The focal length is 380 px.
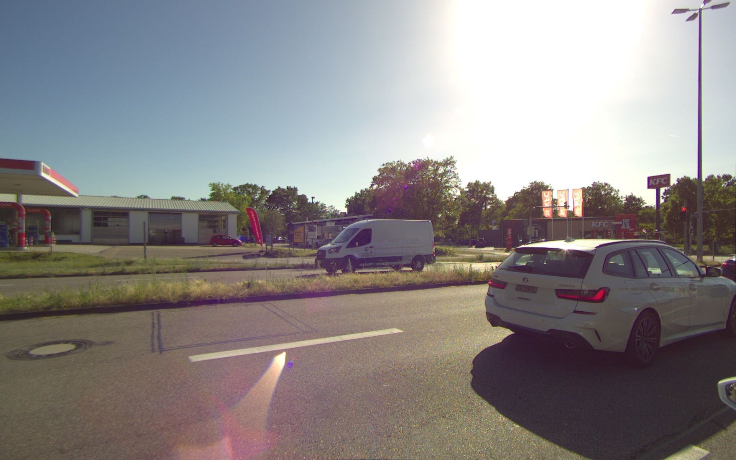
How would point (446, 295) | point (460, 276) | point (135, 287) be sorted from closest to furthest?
point (135, 287), point (446, 295), point (460, 276)

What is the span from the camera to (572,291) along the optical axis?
4164 millimetres

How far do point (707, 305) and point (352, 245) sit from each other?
503 inches

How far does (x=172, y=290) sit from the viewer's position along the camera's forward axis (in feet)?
25.8

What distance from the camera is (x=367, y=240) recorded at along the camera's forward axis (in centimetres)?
1693

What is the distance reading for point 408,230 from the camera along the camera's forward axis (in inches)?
713

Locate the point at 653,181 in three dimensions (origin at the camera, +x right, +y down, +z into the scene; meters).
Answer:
(59.74, -10.51, 79.85)

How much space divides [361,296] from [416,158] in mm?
26972

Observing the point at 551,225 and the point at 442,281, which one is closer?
the point at 442,281

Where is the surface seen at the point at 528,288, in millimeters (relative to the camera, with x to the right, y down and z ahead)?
(1945, 666, 4665)

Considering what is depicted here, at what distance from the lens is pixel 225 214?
54615mm

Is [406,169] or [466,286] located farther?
[406,169]

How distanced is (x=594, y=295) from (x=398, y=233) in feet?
44.9

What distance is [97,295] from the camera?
7180 mm

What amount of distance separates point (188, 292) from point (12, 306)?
273cm

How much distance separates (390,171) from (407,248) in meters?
14.7

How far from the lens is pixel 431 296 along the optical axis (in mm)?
8677

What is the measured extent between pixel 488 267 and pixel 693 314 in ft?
9.37

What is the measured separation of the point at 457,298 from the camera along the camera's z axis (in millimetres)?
8424

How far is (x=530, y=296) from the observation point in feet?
15.4

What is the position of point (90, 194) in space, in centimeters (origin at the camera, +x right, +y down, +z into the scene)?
(-3931, -513, 5293)

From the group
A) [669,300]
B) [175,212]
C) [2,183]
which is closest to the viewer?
[669,300]

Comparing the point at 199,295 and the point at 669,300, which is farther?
the point at 199,295
